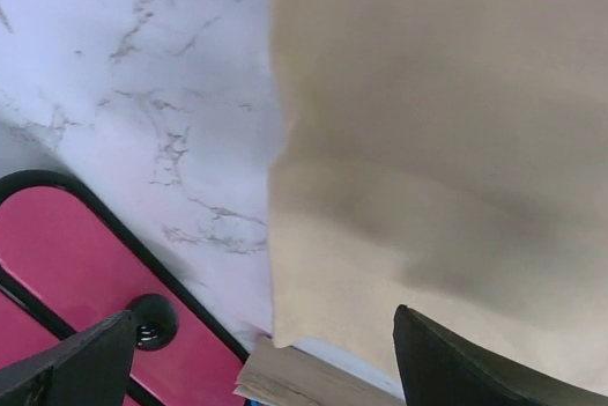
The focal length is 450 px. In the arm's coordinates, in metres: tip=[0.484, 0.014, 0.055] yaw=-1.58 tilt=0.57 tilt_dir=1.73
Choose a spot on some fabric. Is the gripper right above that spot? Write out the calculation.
Fabric: pixel (452, 170)
Spot straight below the gripper: (319, 237)
Gap right in the image ≈ 0.034 m
Gap up in the image ≈ 0.050 m
Image right, in the arm's axes = (cos(yaw), sin(yaw)) = (cos(-1.58), sin(-1.58)) = (-0.009, -1.000)
Image up, in the arm's axes = (-sin(yaw), cos(yaw)) = (1.000, -0.009)
Move = gap right × image right + gap up × image up = 0.034 × (-0.009, -1.000) + 0.050 × (1.000, -0.009) = (0.050, -0.034) m
New position = tip + move = (0.484, 0.014) + (0.050, -0.034) = (0.534, -0.020) m
Length of the move = √(0.050² + (-0.034)²) = 0.060 m
Lined up (within 0.02 m)? 0.060 ≥ 0.02, so no
